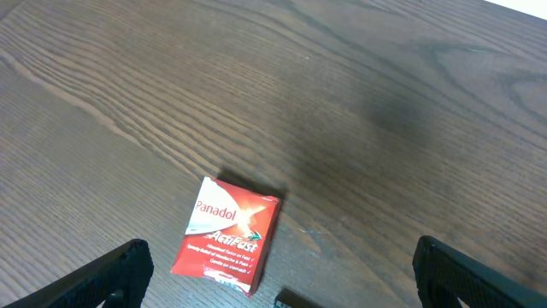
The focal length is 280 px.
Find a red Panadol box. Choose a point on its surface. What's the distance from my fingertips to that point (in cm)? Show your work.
Where the fingertips would meet: at (273, 252), depth ≈ 9.5 cm
Red Panadol box: at (220, 256), depth ≈ 22.5 cm
Forward = object depth - fingertip depth = 22.5 - 9.5 = 13.0 cm
Right of the fingertips ≈ -4.4 cm
Down from the fingertips ≈ 4.9 cm
Total distance = √(forward² + right² + down²) = √(13.0² + (-4.4)² + 4.9²) = 14.6 cm
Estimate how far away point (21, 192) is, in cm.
29.5
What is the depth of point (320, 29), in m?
0.335
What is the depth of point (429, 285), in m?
0.086
